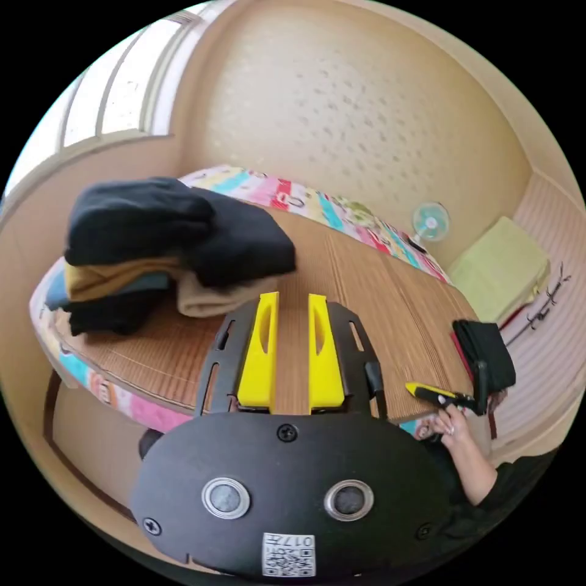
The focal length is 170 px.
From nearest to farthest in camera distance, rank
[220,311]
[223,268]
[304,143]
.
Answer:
[223,268] < [220,311] < [304,143]

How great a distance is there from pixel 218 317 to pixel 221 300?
4.0 cm

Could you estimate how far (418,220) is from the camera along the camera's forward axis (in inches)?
49.77

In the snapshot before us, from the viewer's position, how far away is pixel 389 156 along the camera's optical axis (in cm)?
106.6

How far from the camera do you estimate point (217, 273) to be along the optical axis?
23.5 cm

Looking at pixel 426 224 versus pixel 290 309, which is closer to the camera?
pixel 290 309

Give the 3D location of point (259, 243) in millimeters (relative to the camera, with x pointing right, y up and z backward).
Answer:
(-56, 88, -264)

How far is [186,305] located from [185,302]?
0.040ft

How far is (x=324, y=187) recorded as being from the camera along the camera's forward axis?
1.35 m

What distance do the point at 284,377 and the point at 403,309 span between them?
539 mm

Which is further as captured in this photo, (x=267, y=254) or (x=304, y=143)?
(x=304, y=143)

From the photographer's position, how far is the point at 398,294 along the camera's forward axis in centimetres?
64.5

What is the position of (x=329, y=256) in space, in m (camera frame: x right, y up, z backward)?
(0.131, 0.160, -0.631)

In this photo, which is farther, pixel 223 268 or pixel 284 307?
pixel 284 307

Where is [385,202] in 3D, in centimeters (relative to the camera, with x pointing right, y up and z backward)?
(87.6, 92.0, -137.9)

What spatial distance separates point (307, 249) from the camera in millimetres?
606

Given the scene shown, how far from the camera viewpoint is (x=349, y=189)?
4.401 ft

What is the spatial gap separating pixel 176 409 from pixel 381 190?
1.90 m

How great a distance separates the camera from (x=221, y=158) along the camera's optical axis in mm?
1159

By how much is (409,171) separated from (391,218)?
1.698 feet

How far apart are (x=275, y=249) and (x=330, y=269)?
33.4 cm

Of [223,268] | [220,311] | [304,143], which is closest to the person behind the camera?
[223,268]

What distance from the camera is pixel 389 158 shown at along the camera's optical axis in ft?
3.54
